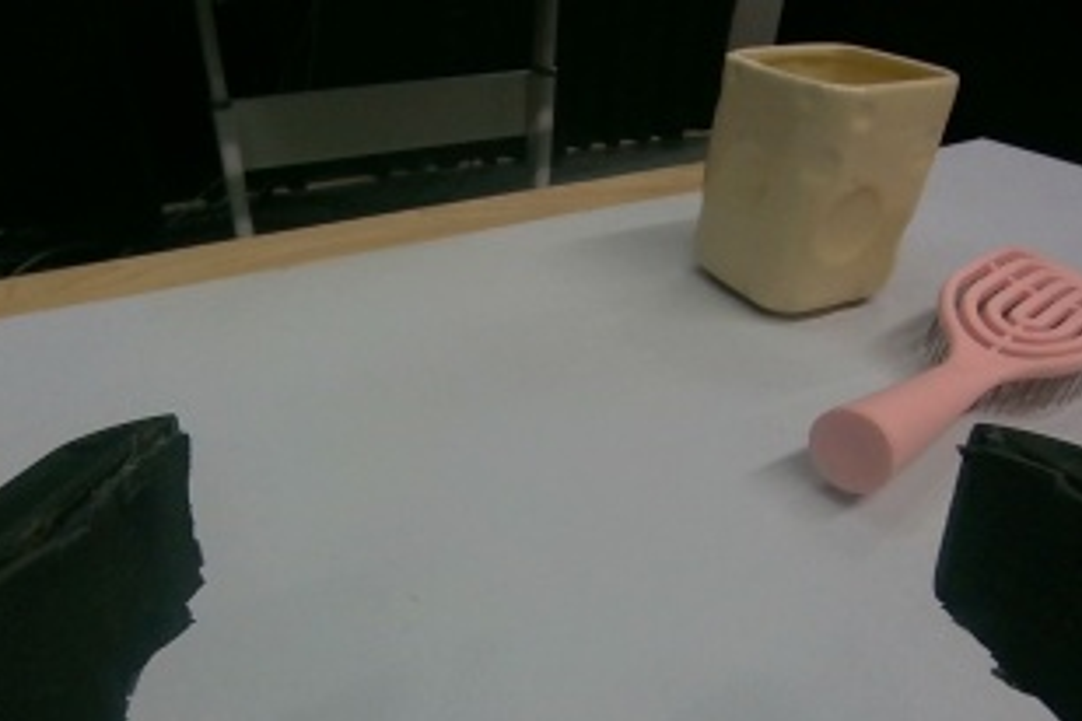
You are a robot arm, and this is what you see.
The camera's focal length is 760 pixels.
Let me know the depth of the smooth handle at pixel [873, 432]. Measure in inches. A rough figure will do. Approx. 10 inches.
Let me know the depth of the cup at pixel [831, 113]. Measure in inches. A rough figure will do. Approx. 12 inches.
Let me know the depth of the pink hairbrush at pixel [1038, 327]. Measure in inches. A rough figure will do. Approx. 12 inches.
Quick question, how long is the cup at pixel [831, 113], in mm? Approx. 140 millimeters.
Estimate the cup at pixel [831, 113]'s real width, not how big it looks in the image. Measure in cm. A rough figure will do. Approx. 10 centimeters.
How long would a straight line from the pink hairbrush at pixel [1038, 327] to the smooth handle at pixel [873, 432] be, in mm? Approx. 128 millimeters.
